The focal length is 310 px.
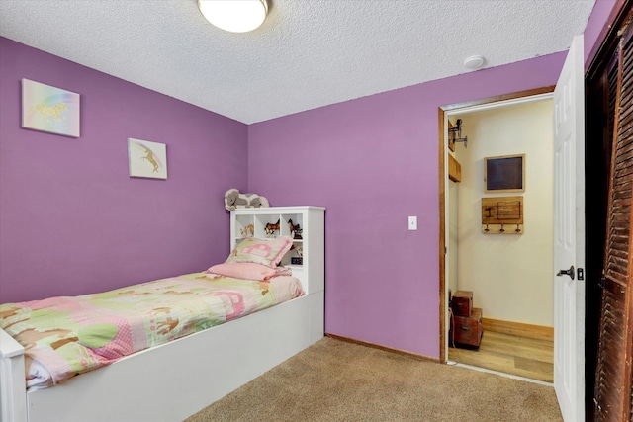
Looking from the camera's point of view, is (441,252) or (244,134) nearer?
(441,252)

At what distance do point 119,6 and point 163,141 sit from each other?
1278 mm

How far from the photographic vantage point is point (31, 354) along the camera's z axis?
1.26 meters

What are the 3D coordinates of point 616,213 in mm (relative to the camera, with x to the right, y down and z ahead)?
(1225, 12, 1271)

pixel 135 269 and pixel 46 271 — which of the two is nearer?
pixel 46 271

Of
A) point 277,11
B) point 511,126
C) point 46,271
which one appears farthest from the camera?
point 511,126

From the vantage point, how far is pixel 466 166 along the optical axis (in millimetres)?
3406

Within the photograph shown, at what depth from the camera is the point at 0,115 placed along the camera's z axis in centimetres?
189

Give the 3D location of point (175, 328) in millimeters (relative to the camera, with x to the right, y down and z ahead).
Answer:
(-792, 661, 1750)

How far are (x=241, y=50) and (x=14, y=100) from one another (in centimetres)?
144

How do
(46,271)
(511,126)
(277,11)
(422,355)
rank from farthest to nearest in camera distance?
1. (511,126)
2. (422,355)
3. (46,271)
4. (277,11)

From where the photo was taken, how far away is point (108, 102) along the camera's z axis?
2381 millimetres

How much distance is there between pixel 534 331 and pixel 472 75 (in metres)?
2.49

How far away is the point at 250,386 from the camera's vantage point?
6.87 ft

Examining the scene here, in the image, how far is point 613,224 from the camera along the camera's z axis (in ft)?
4.24

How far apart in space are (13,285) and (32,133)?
3.16 feet

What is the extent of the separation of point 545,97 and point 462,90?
1.76 ft

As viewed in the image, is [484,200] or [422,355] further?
[484,200]

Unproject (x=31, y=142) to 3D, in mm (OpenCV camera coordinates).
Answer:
(-1841, -440, 2010)

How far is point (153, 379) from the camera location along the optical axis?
1.62 meters

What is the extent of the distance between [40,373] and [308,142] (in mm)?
2547

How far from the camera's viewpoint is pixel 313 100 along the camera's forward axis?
9.59ft

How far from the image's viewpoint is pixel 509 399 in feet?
6.33
